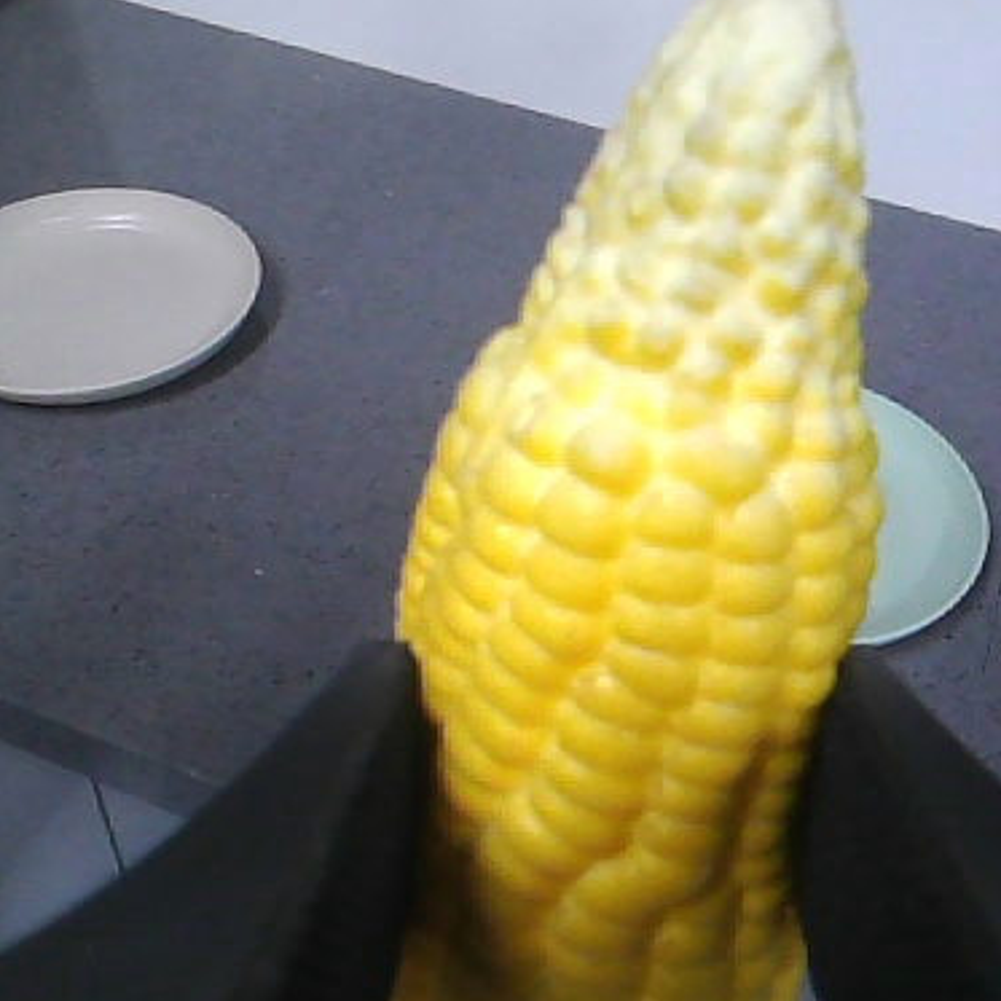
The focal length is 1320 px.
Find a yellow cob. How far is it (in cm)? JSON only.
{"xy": [640, 559], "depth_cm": 9.9}
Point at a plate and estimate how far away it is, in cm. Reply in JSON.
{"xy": [68, 296], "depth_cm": 81.3}
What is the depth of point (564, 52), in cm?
98.6
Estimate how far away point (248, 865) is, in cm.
8.1
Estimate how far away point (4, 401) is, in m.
0.75
